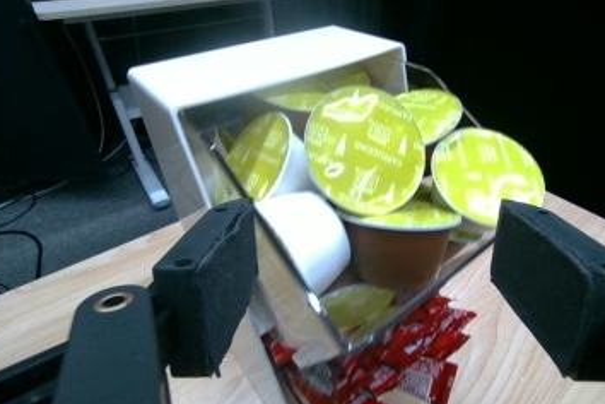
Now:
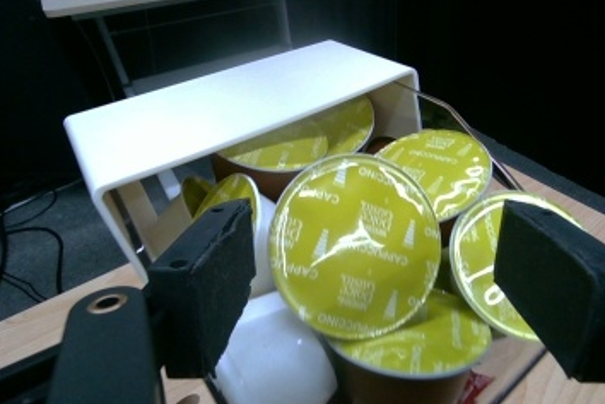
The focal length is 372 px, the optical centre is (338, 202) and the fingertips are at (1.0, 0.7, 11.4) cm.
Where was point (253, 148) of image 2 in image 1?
[281, 93]
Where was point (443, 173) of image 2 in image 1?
[426, 115]
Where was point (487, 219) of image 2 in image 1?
[459, 145]
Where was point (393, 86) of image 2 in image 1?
[386, 58]
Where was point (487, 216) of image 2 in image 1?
[458, 142]
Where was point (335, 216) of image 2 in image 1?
[350, 127]
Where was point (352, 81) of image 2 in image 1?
[352, 52]
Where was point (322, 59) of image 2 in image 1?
[325, 37]
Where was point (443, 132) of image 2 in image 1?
[425, 90]
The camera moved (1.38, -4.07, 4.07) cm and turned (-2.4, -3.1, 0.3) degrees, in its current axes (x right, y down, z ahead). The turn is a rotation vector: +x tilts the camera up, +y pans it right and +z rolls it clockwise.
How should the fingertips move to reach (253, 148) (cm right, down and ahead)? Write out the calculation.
Same point in image 1: (281, 93)
Lens distortion: small
With the camera's turn undone = (281, 93) rotated by (2.4, 3.1, -0.3) degrees = (300, 77)
Parallax in y = 77 − 148 = -71 px
Pixels from centre = 77 − 202 = -125 px
Depth = (focal length × move down − pixels from centre × move ahead) ÷ parallax = (372 × (-4.07) − (-125) × 4.07) ÷ (-71) = (-1514.04 − (-508.75)) ÷ (-71) = -1005.29 ÷ (-71) = 14.2 cm
Right of the camera = (x − centre x) × depth ÷ focal length = (253 − 338) × 14.2 ÷ 372 = -3.2 cm
Down from the camera = (y − centre y) × depth ÷ focal length = (148 − 202) × 14.2 ÷ 372 = -2.1 cm
From the fingertips = (right, down, depth) − fingertips = (-3.2, -2.1, 14.2) − (1.0, 0.7, 11.4) = (-4.2, -2.8, 2.8) cm
Is that point where the fingertips would close? no
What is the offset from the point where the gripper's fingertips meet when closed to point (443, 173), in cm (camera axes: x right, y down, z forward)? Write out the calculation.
Same point in image 1: (426, 115)
Lens distortion: small
With the camera's turn undone = (426, 115) rotated by (2.4, 3.1, -0.3) degrees = (448, 96)
Parallax in y = 96 − 173 = -77 px
Pixels from centre = 96 − 202 = -106 px
Depth = (focal length × move down − pixels from centre × move ahead) ÷ parallax = (372 × (-4.07) − (-106) × 4.07) ÷ (-77) = (-1514.04 − (-431.42)) ÷ (-77) = -1082.62 ÷ (-77) = 14.1 cm
Right of the camera = (x − centre x) × depth ÷ focal length = (443 − 338) × 14.1 ÷ 372 = 4.0 cm
Down from the camera = (y − centre y) × depth ÷ focal length = (173 − 202) × 14.1 ÷ 372 = -1.1 cm
From the fingertips = (right, down, depth) − fingertips = (4.0, -1.1, 14.1) − (1.0, 0.7, 11.4) = (3.0, -1.8, 2.7) cm
Is that point where the fingertips would close? no
